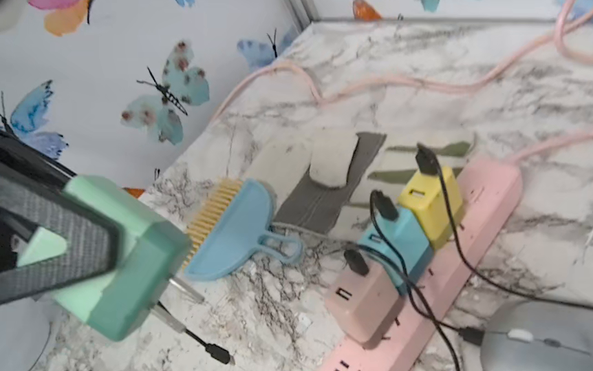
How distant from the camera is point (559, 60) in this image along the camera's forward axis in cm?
45.0

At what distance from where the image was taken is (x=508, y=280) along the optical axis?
32.4 cm

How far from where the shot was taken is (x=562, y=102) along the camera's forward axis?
1.349 feet

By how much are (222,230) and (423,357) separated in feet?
0.832

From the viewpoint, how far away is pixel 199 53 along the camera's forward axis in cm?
72.9

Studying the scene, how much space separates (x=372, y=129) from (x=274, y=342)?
24.5 centimetres

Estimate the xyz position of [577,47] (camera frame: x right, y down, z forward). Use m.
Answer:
(0.279, -0.126, 0.449)

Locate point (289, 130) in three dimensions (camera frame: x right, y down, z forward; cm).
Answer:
(-0.7, -6.3, 58.0)

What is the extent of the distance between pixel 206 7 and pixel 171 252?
0.624 metres

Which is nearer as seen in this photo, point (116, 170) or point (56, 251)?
point (56, 251)

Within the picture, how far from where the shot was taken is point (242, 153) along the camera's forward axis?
597 mm

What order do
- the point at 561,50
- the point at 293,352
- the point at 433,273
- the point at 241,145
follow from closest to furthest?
the point at 433,273, the point at 293,352, the point at 561,50, the point at 241,145

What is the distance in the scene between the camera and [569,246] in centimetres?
32.0

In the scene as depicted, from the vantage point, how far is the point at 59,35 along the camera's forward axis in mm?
610

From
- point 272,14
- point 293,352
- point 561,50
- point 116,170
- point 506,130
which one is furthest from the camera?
point 272,14

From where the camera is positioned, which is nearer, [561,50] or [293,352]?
[293,352]

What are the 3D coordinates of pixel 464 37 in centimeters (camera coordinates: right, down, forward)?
(20.2, -16.4, 55.0)

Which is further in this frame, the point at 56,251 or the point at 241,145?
the point at 241,145

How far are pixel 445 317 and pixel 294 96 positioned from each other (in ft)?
1.255

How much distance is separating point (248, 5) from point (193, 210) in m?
0.360

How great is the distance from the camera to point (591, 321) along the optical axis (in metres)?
0.259

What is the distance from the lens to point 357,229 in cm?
41.1

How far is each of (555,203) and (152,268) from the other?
31.1 centimetres
